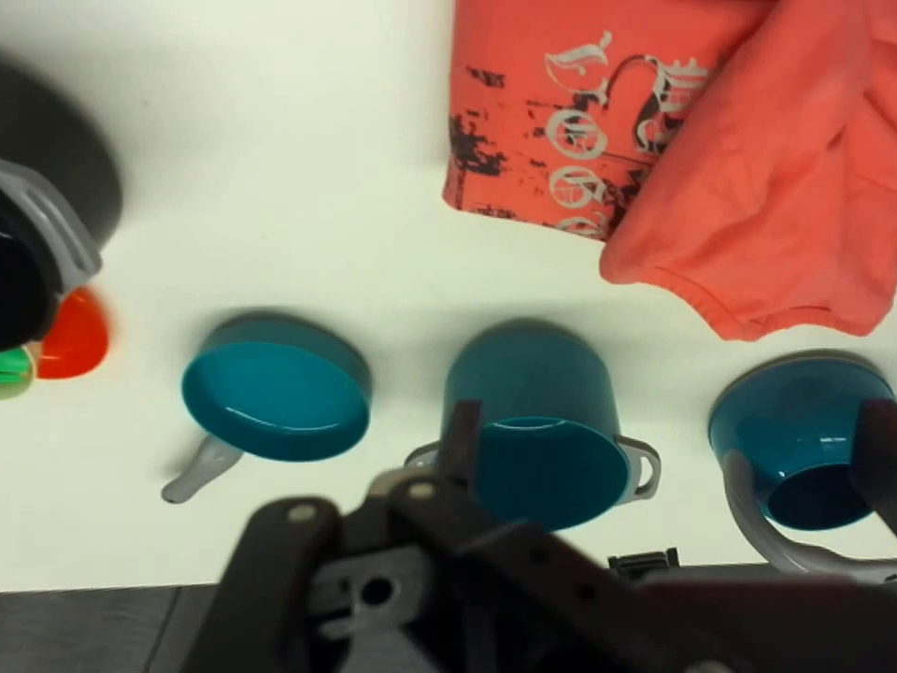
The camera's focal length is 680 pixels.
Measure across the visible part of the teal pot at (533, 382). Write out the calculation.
Physical size: about 13.7 cm
Edges: (504, 324), (586, 521)
Size in pixels = sqrt((586 - 504)^2 + (521 - 324)^2) = 213 px
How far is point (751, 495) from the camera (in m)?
0.427
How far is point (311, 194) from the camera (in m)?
0.357
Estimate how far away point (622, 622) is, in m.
0.078
